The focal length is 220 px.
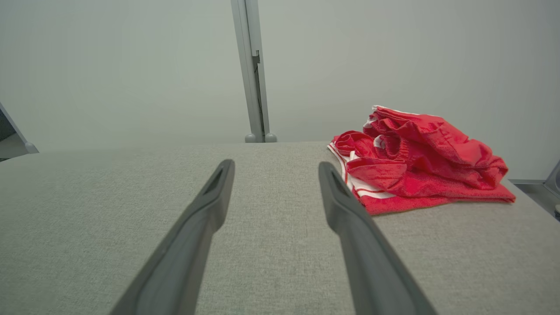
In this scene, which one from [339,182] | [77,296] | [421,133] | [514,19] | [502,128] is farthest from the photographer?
[502,128]

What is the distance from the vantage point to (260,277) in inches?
7.69

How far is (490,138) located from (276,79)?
697 millimetres

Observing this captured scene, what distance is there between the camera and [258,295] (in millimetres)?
183

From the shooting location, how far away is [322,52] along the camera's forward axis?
58.4 centimetres

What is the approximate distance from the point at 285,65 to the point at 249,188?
43.5 centimetres

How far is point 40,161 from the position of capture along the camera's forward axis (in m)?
0.454

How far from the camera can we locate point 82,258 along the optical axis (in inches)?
8.69

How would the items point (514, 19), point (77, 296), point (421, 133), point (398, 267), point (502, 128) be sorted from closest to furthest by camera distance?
point (398, 267) < point (77, 296) < point (421, 133) < point (514, 19) < point (502, 128)

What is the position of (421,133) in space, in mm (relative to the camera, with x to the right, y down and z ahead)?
(164, -23, 245)

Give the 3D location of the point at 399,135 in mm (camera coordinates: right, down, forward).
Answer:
(156, -23, 277)

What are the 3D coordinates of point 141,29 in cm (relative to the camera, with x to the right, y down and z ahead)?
(-38.7, -34.7, 59.6)

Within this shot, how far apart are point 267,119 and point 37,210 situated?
1.802ft

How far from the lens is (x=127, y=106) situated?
0.727 meters

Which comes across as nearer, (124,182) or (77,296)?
(77,296)

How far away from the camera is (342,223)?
7.9 centimetres

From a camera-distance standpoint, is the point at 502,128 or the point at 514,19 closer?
the point at 514,19

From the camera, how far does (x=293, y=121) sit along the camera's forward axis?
69.9cm

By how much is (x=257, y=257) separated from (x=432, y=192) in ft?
0.707

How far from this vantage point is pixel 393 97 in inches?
24.69

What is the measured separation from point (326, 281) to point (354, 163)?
156 millimetres

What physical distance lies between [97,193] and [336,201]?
14.87 inches

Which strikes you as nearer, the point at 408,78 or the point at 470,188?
the point at 470,188
